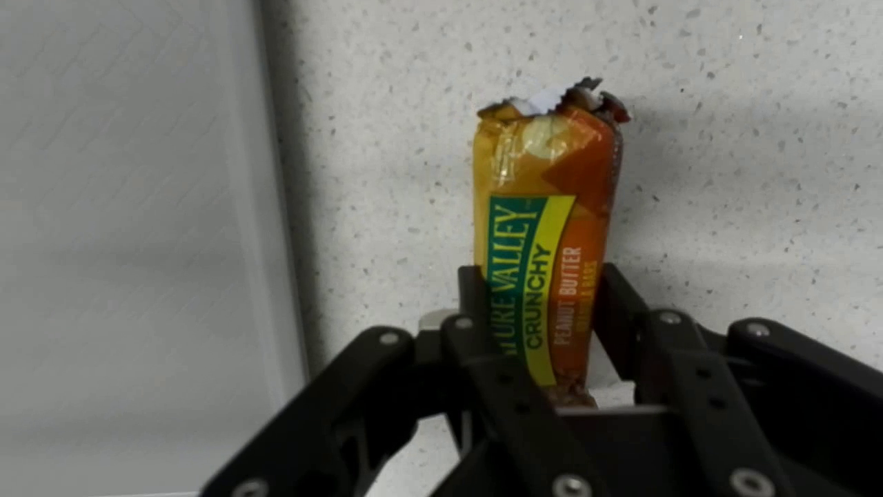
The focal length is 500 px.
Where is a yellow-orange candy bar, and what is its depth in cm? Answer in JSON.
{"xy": [541, 235], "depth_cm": 14.2}
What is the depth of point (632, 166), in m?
0.19
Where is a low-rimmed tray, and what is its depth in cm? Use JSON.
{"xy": [125, 249], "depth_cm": 18.5}
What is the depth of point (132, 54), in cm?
15.7
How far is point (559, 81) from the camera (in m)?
0.17
